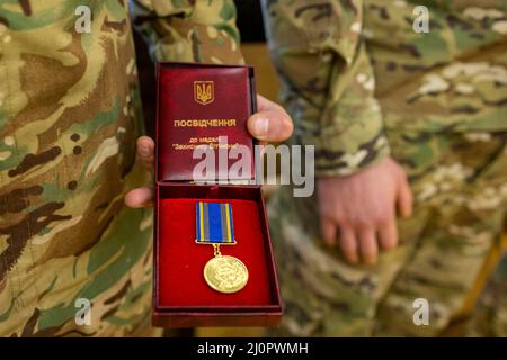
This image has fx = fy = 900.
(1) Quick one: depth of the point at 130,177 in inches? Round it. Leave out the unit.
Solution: 30
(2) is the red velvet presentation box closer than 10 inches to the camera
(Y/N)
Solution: N.
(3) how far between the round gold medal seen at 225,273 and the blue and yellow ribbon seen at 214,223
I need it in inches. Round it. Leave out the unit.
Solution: 2
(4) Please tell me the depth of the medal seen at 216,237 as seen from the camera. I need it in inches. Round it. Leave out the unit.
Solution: 26
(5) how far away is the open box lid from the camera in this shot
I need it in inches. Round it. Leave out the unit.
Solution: 28
